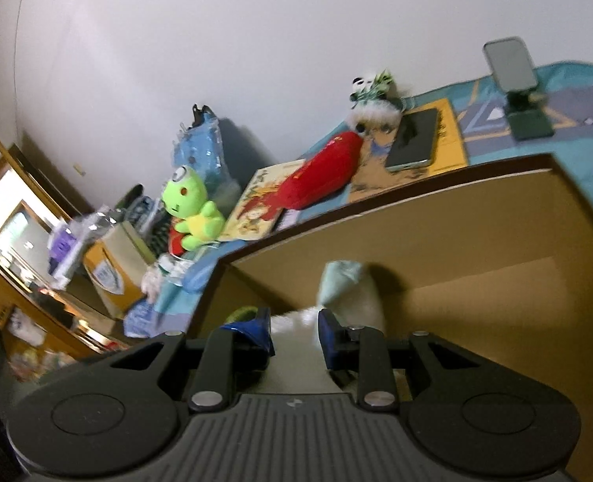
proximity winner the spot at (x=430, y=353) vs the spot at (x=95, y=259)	the spot at (x=430, y=353)
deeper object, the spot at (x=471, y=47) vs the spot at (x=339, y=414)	the spot at (x=471, y=47)
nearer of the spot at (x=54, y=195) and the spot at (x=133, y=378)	the spot at (x=133, y=378)
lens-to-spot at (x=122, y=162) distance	975 millimetres
